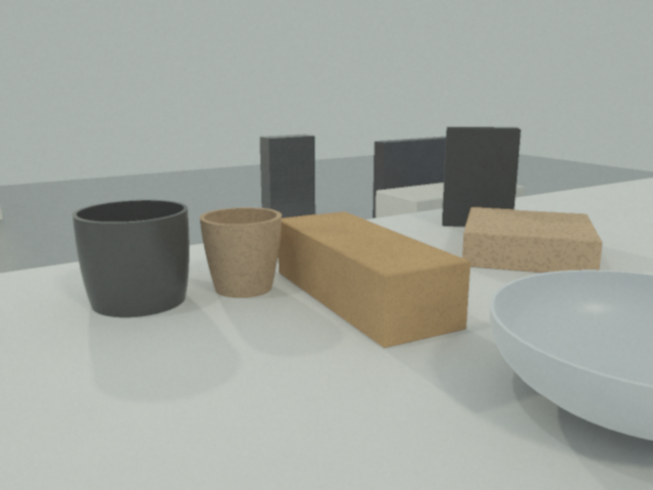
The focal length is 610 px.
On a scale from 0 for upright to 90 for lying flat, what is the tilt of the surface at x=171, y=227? about 0 deg
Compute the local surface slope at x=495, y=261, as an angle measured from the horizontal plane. about 90 deg
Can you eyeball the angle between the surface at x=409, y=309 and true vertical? about 0 deg
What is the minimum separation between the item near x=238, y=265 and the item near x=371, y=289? about 0.6 centimeters
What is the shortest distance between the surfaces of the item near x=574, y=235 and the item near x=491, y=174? about 3.1 centimeters
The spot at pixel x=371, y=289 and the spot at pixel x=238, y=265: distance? about 9.0 centimeters
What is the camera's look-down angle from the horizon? about 15 deg
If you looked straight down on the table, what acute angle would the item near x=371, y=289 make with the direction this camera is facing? about 27 deg
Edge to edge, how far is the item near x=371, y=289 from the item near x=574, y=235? about 6.6 centimeters
